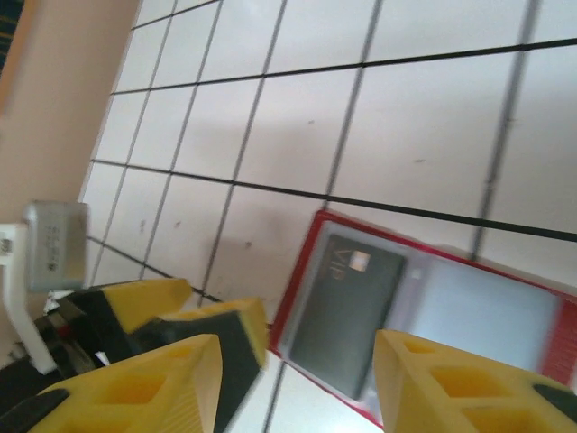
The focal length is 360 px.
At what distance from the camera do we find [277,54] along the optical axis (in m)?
0.314

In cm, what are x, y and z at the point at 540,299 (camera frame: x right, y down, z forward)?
(11.7, 3.7, 16.4)

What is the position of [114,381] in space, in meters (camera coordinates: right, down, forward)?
(-0.034, 0.032, 0.069)

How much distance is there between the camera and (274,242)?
27.2cm

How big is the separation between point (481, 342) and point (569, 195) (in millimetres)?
82

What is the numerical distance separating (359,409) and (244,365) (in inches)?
3.17

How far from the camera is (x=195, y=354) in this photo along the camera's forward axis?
0.077 m

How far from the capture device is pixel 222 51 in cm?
36.6

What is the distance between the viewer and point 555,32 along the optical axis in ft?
0.610

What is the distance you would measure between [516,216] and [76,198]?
559mm

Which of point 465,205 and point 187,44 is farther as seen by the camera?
point 187,44

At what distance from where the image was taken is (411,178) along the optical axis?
21.7 centimetres

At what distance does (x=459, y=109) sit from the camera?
8.20 inches

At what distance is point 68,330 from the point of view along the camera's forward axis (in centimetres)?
18.9

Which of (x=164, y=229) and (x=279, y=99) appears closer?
(x=279, y=99)

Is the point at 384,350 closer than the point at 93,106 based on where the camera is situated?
Yes

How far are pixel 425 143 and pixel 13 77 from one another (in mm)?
544

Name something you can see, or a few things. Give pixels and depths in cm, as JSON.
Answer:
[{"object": "card holder", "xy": [424, 306], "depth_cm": 19.7}]
